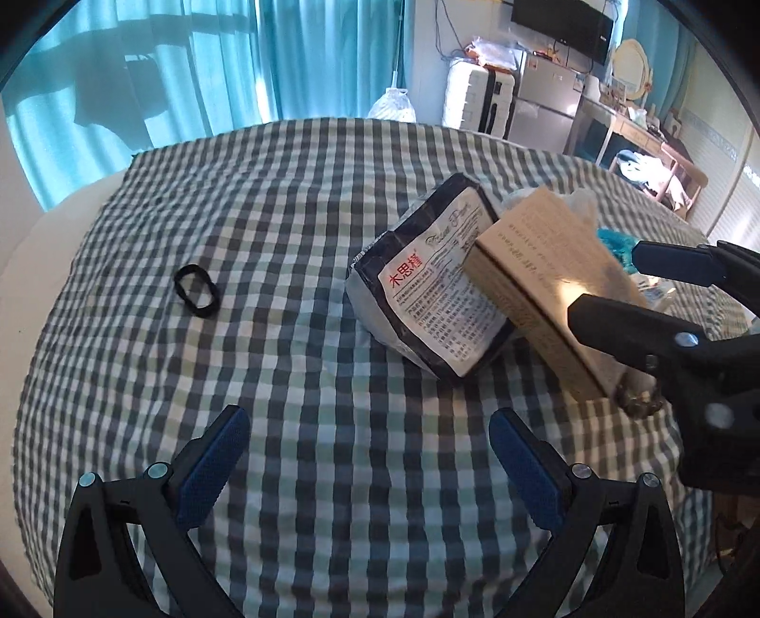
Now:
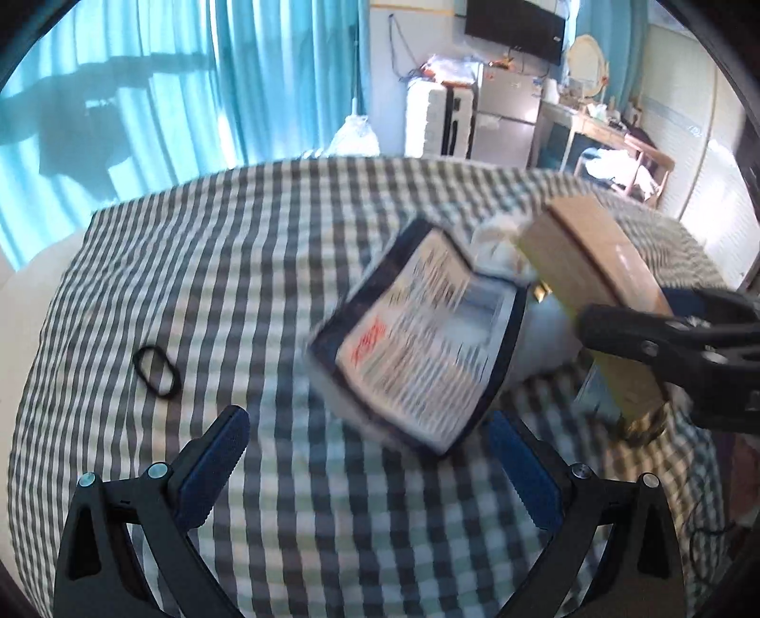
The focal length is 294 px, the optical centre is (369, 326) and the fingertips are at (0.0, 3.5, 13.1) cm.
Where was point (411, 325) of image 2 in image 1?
[443, 262]
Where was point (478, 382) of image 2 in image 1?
[497, 319]
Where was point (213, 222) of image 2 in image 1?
[259, 166]
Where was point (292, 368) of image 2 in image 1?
[329, 294]
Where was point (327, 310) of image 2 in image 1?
[363, 250]
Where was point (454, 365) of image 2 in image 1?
[477, 301]
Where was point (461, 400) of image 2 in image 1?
[480, 332]
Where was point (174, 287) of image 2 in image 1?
[219, 219]
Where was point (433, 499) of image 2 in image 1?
[446, 425]
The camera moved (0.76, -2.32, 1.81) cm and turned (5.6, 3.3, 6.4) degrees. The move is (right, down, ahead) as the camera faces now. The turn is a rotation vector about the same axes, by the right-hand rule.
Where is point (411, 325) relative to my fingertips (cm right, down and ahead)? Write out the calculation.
Same point in image 1: (443, 262)
Lens distortion: too large to triangulate
Estimated depth ≈ 13.6 cm
Right of the camera = (x - centre x) · depth / focal length = (411 - 369) · 13.6 / 294 = 1.9 cm
Down from the camera = (y - centre y) · depth / focal length = (325 - 326) · 13.6 / 294 = 0.0 cm
From the fingertips = (right, down, depth) - fingertips = (1.9, 0.0, 13.6) - (0.0, 3.5, 13.1) = (1.9, -3.5, 0.5) cm
Is that point where the fingertips would close? no
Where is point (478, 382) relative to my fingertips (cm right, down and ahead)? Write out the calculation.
Same point in image 1: (497, 319)
Lens distortion: too large to triangulate
Estimated depth ≈ 12.9 cm
Right of the camera ≈ 5.1 cm
Down from the camera ≈ 2.6 cm
From the fingertips = (right, down, depth) - fingertips = (5.1, 2.6, 12.9) - (0.0, 3.5, 13.1) = (5.1, -0.9, -0.2) cm
Is that point where the fingertips would close? no
